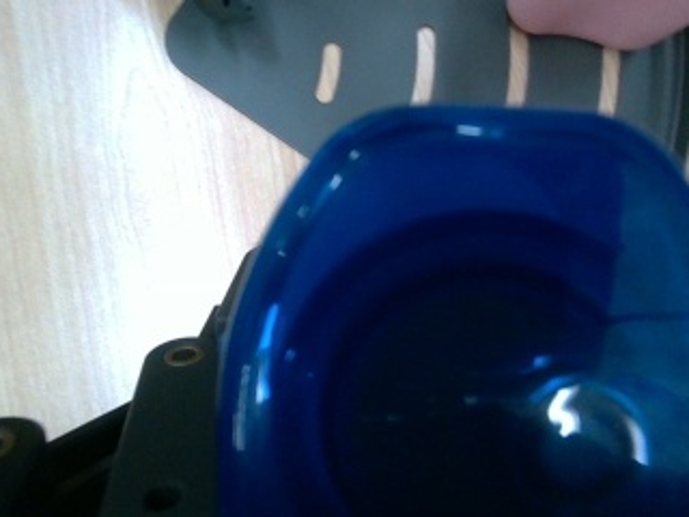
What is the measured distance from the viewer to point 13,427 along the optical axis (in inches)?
2.45

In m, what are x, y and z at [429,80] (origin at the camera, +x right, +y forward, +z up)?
(0.036, 0.198, 0.075)

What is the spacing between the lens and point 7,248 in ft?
0.623

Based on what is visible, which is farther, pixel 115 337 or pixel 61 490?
pixel 115 337

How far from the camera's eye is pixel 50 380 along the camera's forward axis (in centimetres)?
19.2

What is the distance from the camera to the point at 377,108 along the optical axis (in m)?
0.197

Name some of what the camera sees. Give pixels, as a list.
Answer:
- blue cap (498,313)

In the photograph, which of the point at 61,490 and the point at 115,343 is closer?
the point at 61,490

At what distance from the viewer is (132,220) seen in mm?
193

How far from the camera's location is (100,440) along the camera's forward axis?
0.230 ft

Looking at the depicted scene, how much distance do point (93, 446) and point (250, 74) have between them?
0.163m

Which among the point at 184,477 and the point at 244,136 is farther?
the point at 244,136

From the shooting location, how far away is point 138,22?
0.191 metres

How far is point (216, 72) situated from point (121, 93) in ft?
0.134

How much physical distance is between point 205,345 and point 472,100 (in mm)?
163

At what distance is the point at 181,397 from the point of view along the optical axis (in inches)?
2.73

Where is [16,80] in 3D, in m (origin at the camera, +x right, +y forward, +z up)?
(-0.137, 0.189, 0.074)

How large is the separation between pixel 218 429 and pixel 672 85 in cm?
22.7
